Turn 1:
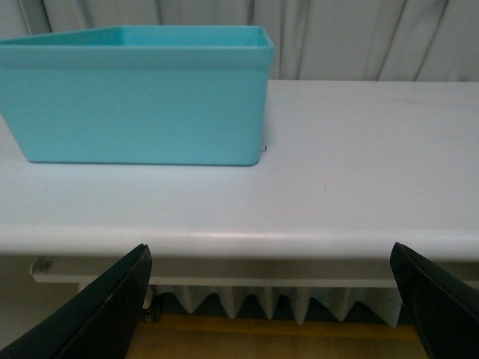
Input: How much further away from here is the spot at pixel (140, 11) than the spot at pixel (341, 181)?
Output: roughly 23.1 centimetres
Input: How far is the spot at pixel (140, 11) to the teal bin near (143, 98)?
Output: roughly 36.2 centimetres
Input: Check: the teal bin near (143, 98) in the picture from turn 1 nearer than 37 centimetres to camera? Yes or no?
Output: yes
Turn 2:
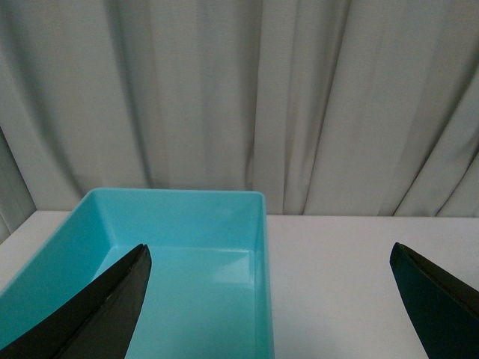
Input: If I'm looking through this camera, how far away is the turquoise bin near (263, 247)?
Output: roughly 31.3 centimetres
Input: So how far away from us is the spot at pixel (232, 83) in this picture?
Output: roughly 40.4 centimetres
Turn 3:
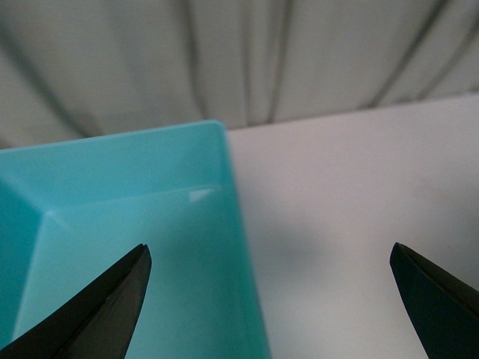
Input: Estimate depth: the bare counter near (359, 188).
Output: roughly 38.5 centimetres
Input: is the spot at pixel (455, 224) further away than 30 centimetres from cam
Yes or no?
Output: yes
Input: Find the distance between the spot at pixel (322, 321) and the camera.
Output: roughly 29.3 centimetres
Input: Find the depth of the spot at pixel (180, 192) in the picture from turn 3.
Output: roughly 37.5 centimetres
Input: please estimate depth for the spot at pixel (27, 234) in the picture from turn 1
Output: roughly 23.5 centimetres
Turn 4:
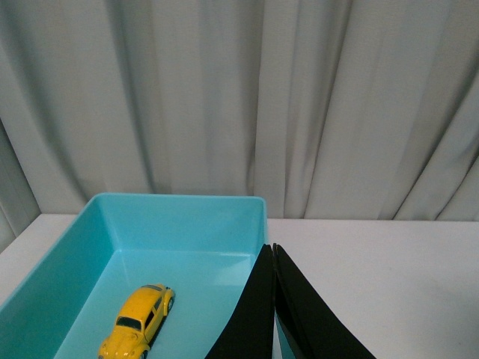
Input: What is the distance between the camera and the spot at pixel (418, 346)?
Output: roughly 35.3 centimetres
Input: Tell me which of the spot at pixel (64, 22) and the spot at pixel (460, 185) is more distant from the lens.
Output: the spot at pixel (460, 185)
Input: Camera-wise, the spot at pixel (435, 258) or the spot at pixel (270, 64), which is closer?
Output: the spot at pixel (270, 64)
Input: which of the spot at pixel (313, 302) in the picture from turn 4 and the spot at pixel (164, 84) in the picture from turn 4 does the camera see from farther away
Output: the spot at pixel (164, 84) in the picture from turn 4
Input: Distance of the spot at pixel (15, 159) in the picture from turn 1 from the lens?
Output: roughly 32.8 centimetres
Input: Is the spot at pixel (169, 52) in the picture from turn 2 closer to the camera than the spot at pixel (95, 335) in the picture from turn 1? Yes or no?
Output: no
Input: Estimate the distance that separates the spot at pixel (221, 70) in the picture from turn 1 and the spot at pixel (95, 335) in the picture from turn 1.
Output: roughly 22.9 centimetres
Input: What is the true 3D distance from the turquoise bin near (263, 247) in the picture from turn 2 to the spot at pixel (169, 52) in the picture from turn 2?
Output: roughly 26.5 centimetres
